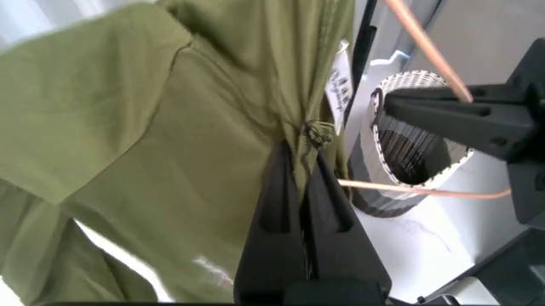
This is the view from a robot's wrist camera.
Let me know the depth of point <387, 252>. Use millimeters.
I'd say 1106 millimeters.
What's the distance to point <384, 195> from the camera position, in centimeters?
It's about 89.2 centimeters away.
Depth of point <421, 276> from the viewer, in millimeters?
Depth: 1055 millimeters.
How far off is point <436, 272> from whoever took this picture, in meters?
Somewhere near 1.063 meters.
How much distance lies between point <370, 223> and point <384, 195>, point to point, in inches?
About 12.7 inches apart.
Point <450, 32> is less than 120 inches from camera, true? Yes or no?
Yes
